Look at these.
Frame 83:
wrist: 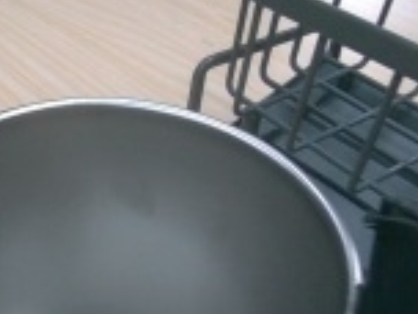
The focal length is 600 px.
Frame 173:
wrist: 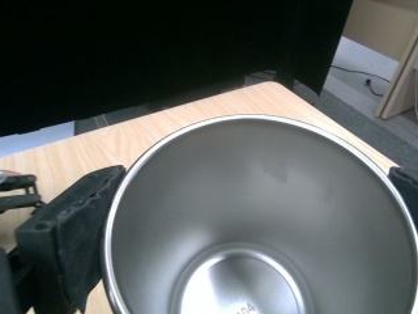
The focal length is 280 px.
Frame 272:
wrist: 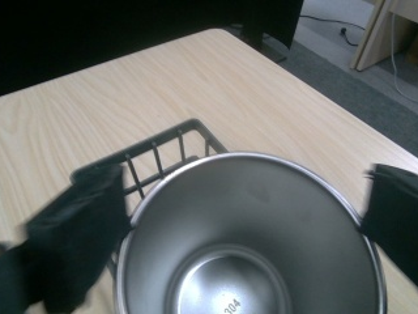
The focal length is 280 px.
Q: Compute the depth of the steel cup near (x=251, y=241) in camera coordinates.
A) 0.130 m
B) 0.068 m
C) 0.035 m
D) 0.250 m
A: A
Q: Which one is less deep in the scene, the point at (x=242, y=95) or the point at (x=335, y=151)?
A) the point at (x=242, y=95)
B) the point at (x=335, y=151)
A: B
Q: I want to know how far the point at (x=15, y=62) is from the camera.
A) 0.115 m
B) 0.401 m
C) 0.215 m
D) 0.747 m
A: D
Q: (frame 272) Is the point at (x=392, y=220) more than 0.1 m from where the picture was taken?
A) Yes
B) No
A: B
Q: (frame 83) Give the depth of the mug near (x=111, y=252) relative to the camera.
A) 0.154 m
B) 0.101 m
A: A
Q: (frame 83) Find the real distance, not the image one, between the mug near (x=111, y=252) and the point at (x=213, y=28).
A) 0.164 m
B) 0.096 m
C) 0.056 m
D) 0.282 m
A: D
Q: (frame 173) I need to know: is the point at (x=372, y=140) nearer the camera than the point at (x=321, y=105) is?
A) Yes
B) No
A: A
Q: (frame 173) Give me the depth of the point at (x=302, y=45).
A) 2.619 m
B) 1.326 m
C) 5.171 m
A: B
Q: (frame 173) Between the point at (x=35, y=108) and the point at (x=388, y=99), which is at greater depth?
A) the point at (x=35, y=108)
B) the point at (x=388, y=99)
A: B
